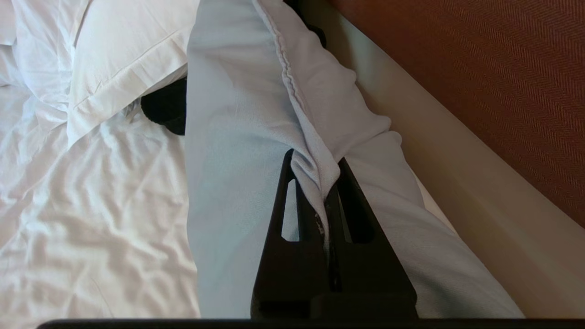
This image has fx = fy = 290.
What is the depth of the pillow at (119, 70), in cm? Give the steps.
Actual size ~ 17.8 cm
Edge pixels: (74, 63), (176, 79)
Size in the image = sqrt((176 - 74)**2 + (79 - 63)**2) = 103 px
Depth = focal length * actual size / size in the image = 290 * 17.8 / 103 = 50.1 cm
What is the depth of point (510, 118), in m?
0.36
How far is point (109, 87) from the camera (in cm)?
50.6
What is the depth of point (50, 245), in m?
0.49
